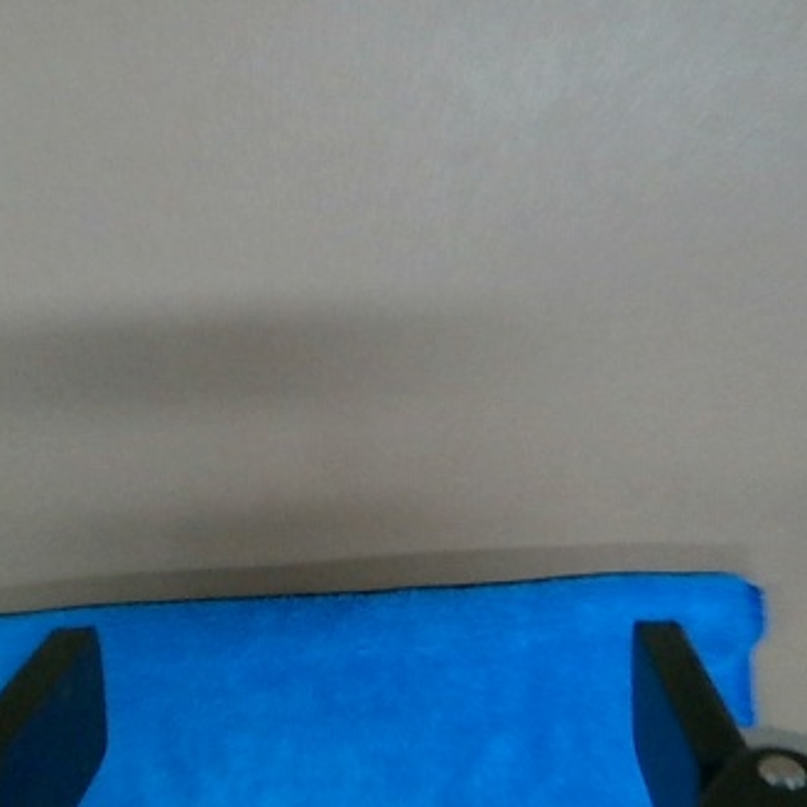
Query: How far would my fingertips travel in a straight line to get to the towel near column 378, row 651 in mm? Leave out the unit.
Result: 159
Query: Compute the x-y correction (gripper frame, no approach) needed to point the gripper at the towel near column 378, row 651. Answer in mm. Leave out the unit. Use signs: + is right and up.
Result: [-5, -73]
